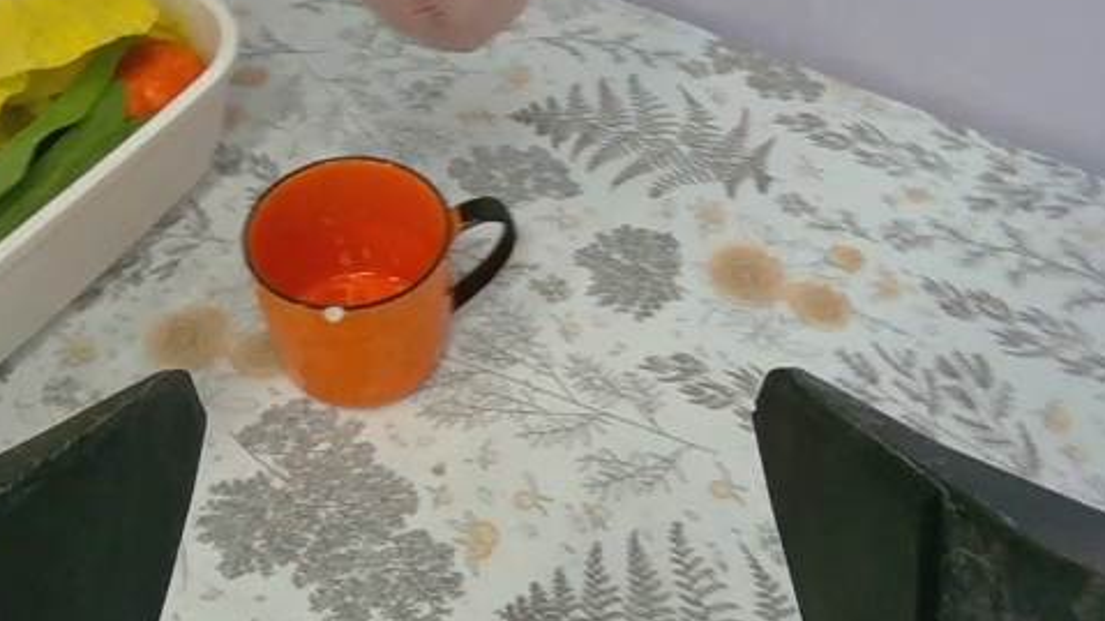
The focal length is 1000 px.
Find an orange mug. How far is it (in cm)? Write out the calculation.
Pixel: (354, 225)
Edge pixels: (288, 372), (418, 176)
Apparent size = √((418 − 288)² + (372 − 176)²) = 235 px
Physical size ≈ 10.7 cm
Distance = focal length × physical size ÷ apparent size = 1000 × 10.7 ÷ 235 = 45.5 cm
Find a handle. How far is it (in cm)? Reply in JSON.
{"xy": [483, 211], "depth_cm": 45.3}
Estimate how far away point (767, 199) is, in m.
0.563
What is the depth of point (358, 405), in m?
0.467
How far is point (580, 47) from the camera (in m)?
0.645
